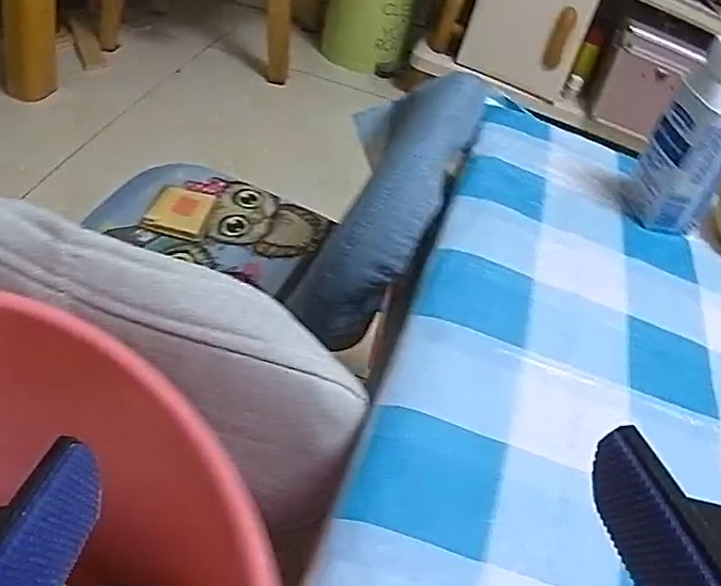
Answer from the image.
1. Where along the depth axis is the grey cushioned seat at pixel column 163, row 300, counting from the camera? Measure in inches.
About 10.1 in.
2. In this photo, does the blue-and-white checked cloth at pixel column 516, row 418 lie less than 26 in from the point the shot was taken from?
yes
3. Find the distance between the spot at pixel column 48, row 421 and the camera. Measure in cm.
19.6 cm.
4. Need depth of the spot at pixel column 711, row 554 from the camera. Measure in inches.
It's 2.9 in away.
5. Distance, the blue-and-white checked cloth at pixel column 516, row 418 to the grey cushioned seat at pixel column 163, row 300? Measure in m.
It comes to 0.154 m.
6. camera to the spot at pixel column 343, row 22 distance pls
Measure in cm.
Maybe 143.5 cm.
